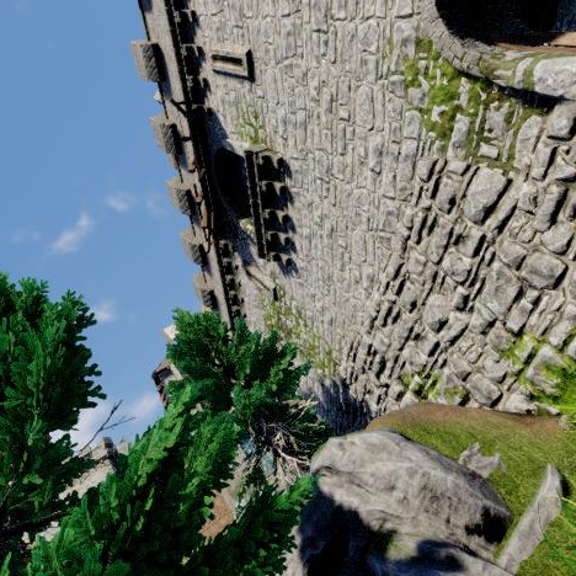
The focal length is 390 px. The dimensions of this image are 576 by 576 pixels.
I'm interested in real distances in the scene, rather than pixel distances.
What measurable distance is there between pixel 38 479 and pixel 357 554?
4496 mm

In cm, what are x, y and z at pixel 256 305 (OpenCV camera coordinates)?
(-146, 75, 1850)

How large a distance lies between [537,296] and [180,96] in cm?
1387

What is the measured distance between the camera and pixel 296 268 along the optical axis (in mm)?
13777

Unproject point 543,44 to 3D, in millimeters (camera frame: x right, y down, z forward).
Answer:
(4110, -3922, 5979)

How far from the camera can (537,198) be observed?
581 centimetres

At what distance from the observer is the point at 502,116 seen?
19.6 feet

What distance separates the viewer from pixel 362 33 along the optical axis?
733 cm

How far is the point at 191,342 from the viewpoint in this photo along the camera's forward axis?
1356cm

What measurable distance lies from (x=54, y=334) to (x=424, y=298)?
7.12 meters

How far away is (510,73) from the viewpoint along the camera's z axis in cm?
539

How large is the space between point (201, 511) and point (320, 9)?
9083 mm

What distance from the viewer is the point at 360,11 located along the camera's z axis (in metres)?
7.16

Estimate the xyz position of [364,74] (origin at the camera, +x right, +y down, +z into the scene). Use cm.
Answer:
(158, -440, 772)

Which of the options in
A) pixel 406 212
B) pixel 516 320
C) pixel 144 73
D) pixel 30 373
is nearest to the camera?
pixel 30 373

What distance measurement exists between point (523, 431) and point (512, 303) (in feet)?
6.51

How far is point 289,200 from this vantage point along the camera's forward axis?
12.2 meters

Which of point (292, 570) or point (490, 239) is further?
point (490, 239)

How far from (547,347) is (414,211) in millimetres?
3464

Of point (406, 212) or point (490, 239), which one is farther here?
point (406, 212)

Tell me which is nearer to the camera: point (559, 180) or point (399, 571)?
point (399, 571)

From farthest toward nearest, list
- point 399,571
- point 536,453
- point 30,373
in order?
1. point 536,453
2. point 399,571
3. point 30,373

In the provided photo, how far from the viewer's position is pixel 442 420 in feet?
23.0
